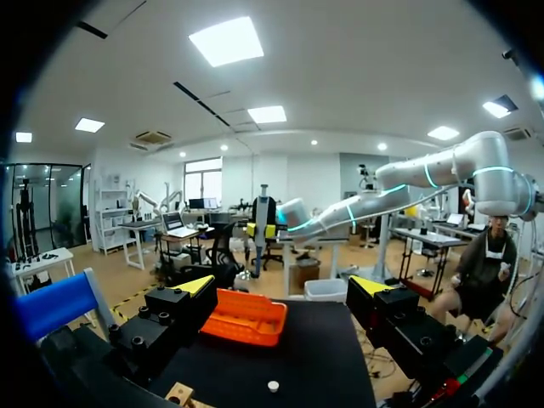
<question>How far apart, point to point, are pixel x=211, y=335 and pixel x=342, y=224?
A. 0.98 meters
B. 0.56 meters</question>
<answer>B.</answer>
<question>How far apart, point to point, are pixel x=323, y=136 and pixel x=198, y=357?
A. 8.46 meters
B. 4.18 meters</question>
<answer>B.</answer>
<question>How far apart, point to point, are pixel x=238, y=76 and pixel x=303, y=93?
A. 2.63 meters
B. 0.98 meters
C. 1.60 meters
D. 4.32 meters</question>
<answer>B.</answer>
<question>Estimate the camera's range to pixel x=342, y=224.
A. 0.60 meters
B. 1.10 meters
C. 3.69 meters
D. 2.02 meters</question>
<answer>A.</answer>
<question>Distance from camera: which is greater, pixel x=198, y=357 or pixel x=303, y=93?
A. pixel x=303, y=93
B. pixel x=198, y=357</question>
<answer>A.</answer>
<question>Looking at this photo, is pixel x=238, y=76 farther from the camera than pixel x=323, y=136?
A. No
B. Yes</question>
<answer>A.</answer>
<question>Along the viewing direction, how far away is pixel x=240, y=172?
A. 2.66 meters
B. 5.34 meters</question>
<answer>B.</answer>
